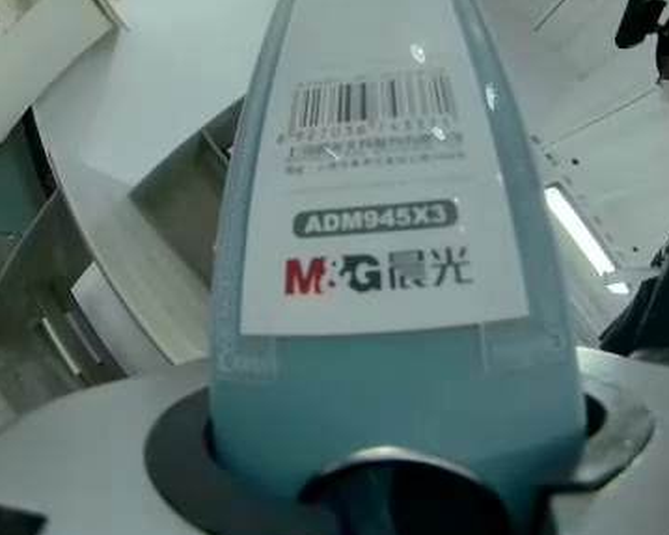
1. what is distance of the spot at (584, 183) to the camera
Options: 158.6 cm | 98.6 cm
158.6 cm
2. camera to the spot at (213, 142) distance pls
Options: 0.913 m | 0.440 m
0.913 m
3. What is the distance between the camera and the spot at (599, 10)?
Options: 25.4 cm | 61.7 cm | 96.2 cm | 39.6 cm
61.7 cm
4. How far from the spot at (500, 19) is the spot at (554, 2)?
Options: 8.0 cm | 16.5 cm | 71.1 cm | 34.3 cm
34.3 cm
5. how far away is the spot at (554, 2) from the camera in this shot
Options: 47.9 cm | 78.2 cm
78.2 cm
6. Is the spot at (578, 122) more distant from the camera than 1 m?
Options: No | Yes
Yes
